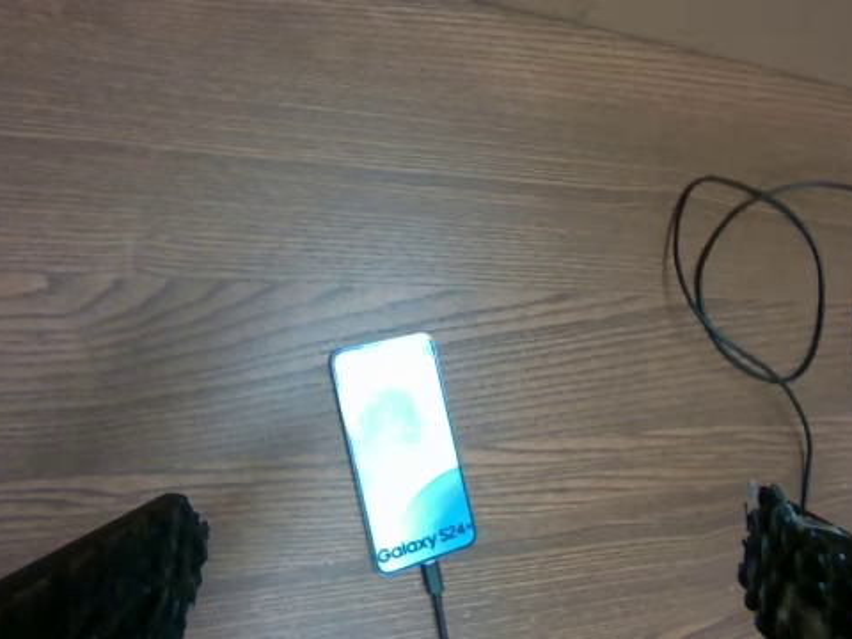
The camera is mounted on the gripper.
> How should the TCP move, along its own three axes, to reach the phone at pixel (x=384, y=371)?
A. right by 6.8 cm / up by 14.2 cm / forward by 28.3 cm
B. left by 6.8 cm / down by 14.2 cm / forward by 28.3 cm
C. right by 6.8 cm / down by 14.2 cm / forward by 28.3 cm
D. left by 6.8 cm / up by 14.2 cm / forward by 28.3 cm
B. left by 6.8 cm / down by 14.2 cm / forward by 28.3 cm
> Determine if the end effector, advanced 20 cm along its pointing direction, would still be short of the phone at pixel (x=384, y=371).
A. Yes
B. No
A. Yes
